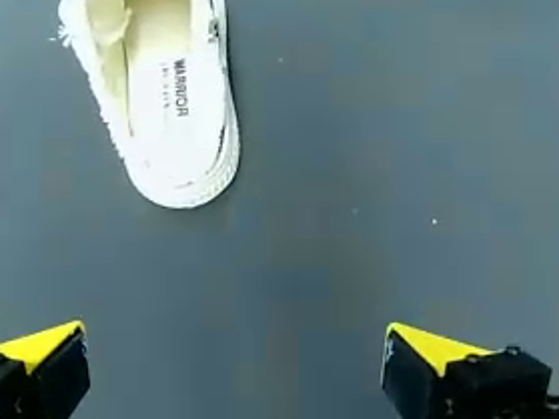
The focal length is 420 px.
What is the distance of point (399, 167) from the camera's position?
0.943ft

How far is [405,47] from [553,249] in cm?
19.9

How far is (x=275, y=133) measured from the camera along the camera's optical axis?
29.5 cm

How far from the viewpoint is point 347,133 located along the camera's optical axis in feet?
0.966

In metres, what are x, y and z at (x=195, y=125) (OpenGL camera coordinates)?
(-0.053, 0.053, -0.261)

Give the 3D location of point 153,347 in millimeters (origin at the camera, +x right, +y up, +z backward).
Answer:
(-79, -91, -253)

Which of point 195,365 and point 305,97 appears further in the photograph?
point 305,97

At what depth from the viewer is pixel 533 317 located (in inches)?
10.11

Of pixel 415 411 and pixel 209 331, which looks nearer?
pixel 415 411

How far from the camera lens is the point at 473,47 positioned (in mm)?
318

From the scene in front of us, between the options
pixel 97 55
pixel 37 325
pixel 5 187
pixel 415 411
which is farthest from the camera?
pixel 5 187

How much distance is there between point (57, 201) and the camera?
11.03 inches

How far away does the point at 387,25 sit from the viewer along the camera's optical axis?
0.324m

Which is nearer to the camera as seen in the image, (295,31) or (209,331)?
(209,331)

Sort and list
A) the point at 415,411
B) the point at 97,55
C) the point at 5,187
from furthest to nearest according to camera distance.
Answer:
the point at 5,187 > the point at 97,55 > the point at 415,411

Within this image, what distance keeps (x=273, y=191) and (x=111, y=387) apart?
0.563 feet

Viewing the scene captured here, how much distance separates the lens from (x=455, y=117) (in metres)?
0.299

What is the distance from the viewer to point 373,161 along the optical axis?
289 mm

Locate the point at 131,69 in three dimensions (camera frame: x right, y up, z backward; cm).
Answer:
(-10.5, 10.0, -27.6)

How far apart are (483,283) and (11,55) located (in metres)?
0.444

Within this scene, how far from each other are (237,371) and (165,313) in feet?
0.195

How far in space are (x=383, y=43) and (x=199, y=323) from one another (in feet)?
0.836

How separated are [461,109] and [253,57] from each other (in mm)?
169
